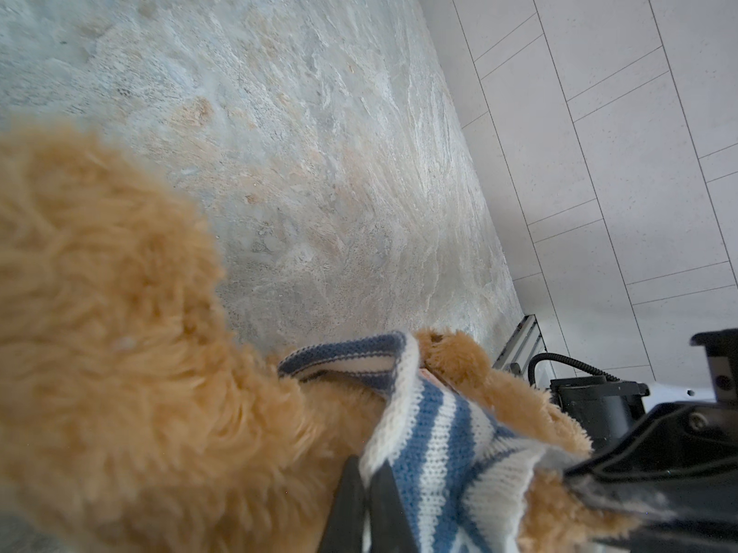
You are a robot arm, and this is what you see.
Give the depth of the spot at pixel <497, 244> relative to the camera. 24.7 inches.
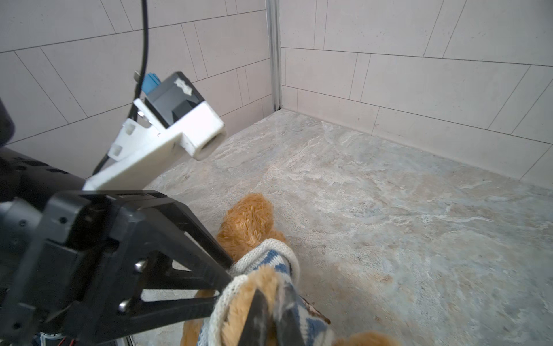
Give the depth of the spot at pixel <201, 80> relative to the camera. 23.8 inches.
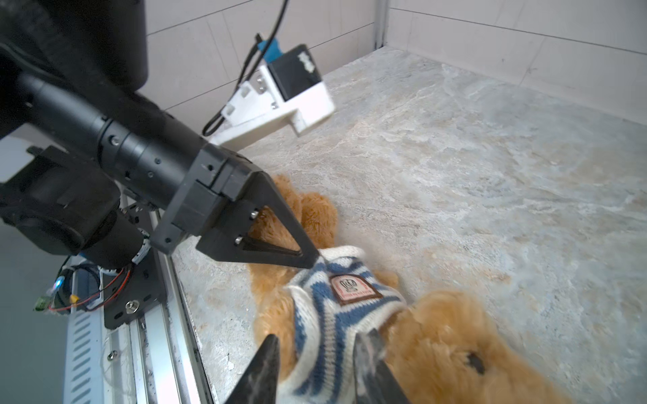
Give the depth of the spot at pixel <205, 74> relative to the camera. 20.7 inches.
